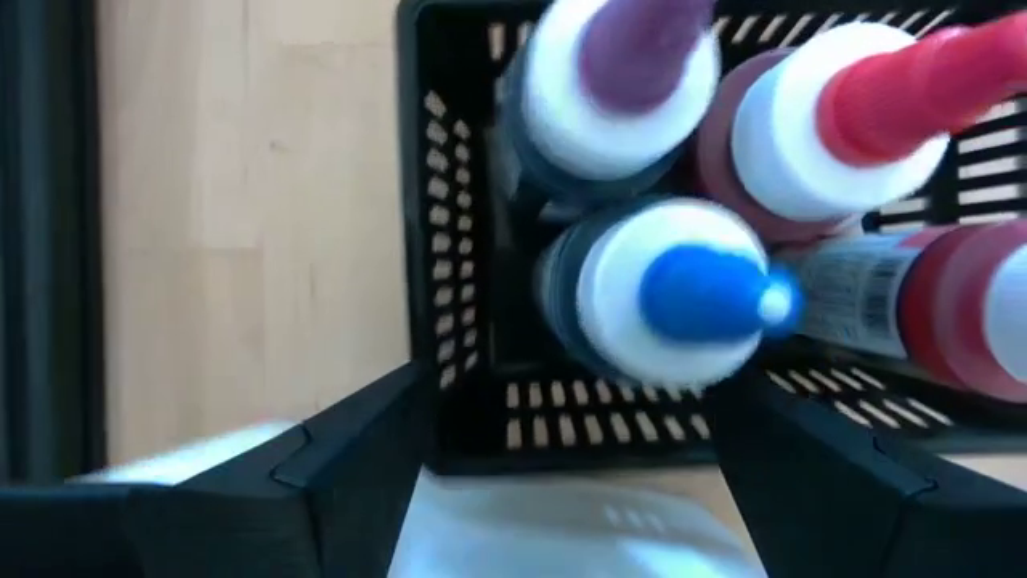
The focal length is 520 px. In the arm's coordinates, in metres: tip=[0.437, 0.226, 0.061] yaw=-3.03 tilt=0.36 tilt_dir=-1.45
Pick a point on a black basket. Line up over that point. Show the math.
Black basket: pixel (533, 416)
Where the gripper would land: (551, 353)
Error right in the image: about -0.007 m
Error up in the image: about -0.014 m
Image right, in the arm's axes = (cos(yaw), sin(yaw)) = (cos(-3.03), sin(-3.03)) = (-0.994, -0.111)
Image up, in the arm's axes = (-sin(yaw), cos(yaw)) = (0.111, -0.994)
Move = error right * image right + error up * image up = -0.007 * (-0.994, -0.111) + (-0.014) * (0.111, -0.994) = (0.005, 0.015) m
Goal = tip + move = (0.437, 0.226) + (0.005, 0.015) = (0.442, 0.241) m
Length of the move = sqrt(0.005^2 + 0.015^2) = 0.016 m
Already lined up (within 0.02 m)? 0.016 < 0.02, so yes
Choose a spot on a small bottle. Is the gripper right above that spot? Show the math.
Small bottle: pixel (661, 296)
Where the gripper would land: (551, 353)
Error right in the image: about 0.010 m
Error up in the image: about 0.018 m
Image right, in the arm's axes = (cos(yaw), sin(yaw)) = (cos(-3.03), sin(-3.03)) = (-0.994, -0.111)
Image up, in the arm's axes = (-sin(yaw), cos(yaw)) = (0.111, -0.994)
Move = error right * image right + error up * image up = 0.010 * (-0.994, -0.111) + 0.018 * (0.111, -0.994) = (-0.008, -0.019) m
Goal = tip + move = (0.437, 0.226) + (-0.008, -0.019) = (0.429, 0.207) m
Length of the move = sqrt((-0.008)^2 + (-0.019)^2) = 0.021 m
Lined up (within 0.02 m)? 0.021 >= 0.02, so no
